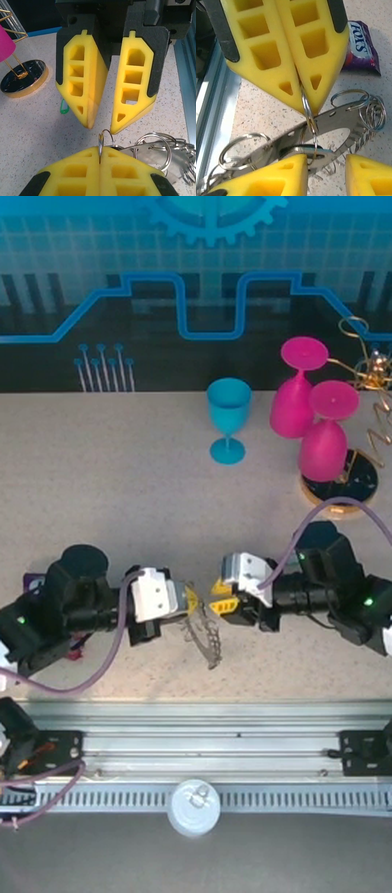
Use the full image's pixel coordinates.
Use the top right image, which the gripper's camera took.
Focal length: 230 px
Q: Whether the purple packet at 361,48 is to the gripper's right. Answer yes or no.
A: yes
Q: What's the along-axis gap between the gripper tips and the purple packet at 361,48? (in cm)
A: About 29.8 cm.
